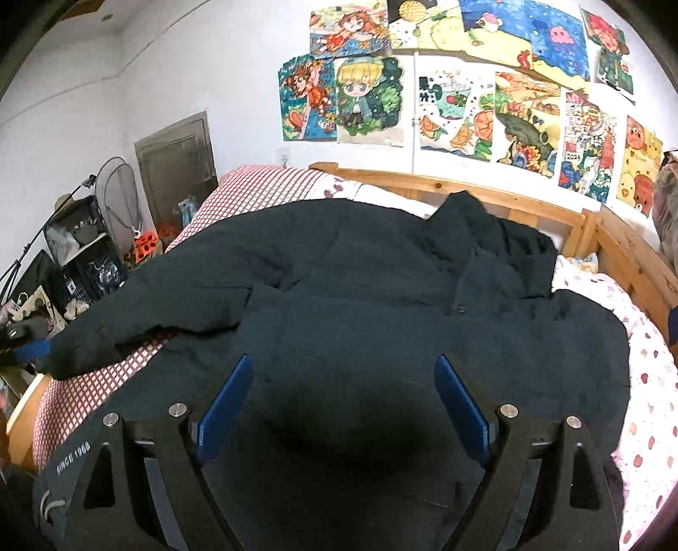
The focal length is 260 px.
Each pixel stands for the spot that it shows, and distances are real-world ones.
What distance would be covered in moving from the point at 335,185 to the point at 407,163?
1.945 feet

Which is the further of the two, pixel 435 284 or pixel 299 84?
pixel 299 84

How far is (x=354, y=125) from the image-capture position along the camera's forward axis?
0.830m

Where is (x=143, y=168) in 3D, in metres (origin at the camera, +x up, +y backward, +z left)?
(0.797, -1.241, 1.374)

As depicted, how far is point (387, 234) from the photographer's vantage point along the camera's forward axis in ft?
1.101

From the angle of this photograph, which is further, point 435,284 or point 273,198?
point 273,198

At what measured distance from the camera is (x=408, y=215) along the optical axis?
1.180 ft

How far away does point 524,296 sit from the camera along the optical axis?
0.320m

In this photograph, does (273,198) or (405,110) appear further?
(405,110)

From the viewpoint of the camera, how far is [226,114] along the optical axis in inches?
36.49

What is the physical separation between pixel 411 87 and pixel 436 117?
0.454 ft

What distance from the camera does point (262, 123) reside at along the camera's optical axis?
3.032ft

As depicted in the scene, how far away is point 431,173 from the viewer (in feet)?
2.792

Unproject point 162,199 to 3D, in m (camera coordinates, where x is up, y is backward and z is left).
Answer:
(0.570, -1.354, 1.220)

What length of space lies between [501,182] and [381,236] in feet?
2.496

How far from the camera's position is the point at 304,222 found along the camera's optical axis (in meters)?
0.329

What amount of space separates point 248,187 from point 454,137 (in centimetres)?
74.3
